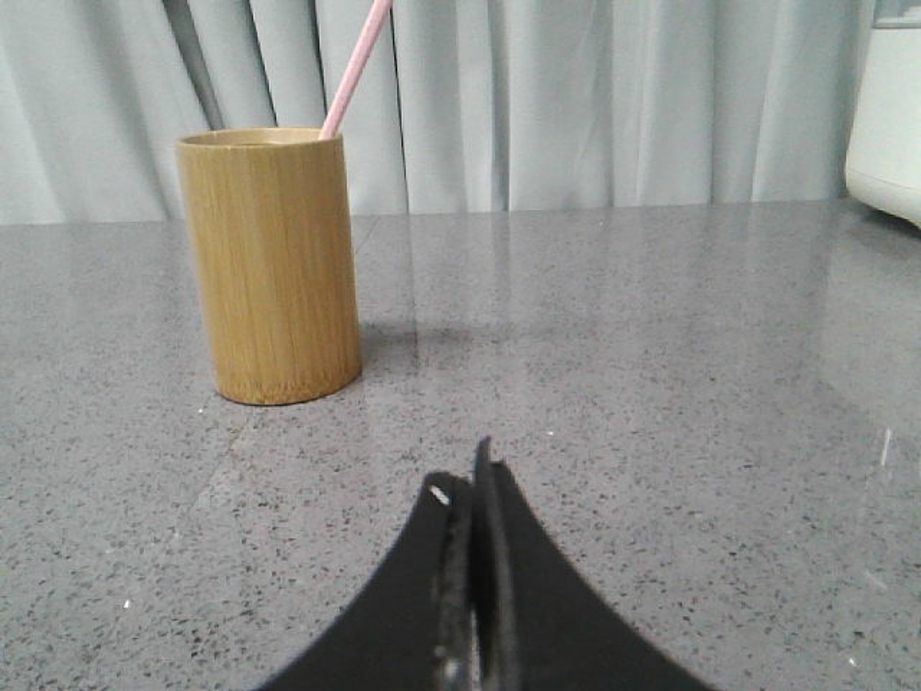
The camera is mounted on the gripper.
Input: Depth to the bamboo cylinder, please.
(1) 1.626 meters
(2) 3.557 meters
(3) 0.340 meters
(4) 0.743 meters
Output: (3) 0.340 meters
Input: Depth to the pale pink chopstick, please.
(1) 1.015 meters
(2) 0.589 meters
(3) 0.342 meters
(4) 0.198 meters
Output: (3) 0.342 meters
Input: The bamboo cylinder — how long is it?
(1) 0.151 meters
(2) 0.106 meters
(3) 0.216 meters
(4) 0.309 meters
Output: (1) 0.151 meters
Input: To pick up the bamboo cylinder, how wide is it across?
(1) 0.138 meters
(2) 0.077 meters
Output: (2) 0.077 meters
